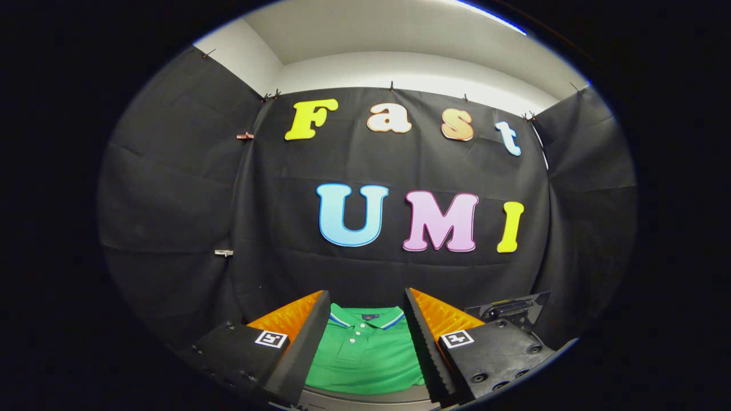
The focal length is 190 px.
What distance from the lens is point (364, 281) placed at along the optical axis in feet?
2.582

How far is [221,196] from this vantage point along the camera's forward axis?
2.252ft

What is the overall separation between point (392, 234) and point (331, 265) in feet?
1.019

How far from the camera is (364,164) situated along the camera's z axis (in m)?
0.827

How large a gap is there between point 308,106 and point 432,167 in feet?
2.557

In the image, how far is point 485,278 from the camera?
0.770 metres

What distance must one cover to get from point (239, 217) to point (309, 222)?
38.4 centimetres

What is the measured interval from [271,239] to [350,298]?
0.489 metres

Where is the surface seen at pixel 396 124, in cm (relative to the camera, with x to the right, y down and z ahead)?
(13.0, -52.1, 84.7)

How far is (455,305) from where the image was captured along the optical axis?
76.7cm

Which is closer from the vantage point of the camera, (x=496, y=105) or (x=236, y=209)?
(x=236, y=209)

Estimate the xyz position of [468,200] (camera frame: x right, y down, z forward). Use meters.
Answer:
(0.466, -0.072, 0.803)

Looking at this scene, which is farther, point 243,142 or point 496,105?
point 496,105

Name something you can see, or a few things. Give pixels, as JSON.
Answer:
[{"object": "green polo shirt", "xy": [365, 354]}, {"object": "handle", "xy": [508, 309]}]

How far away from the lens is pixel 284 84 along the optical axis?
2.907ft

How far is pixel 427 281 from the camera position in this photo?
2.573ft

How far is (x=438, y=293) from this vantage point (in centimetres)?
77.6
